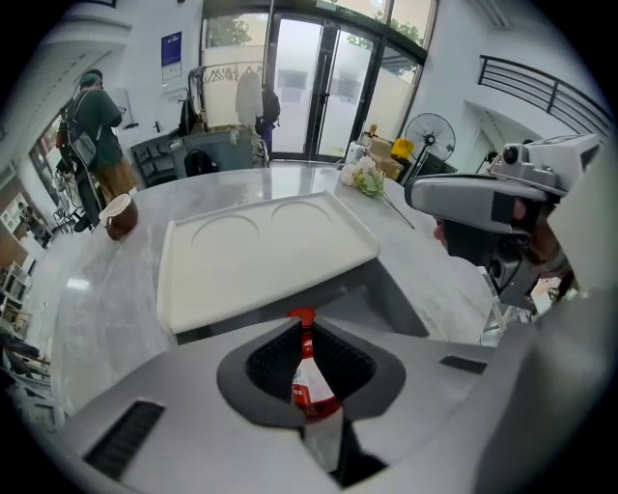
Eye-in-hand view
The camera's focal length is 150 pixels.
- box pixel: column 260, row 256
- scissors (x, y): Not in this picture
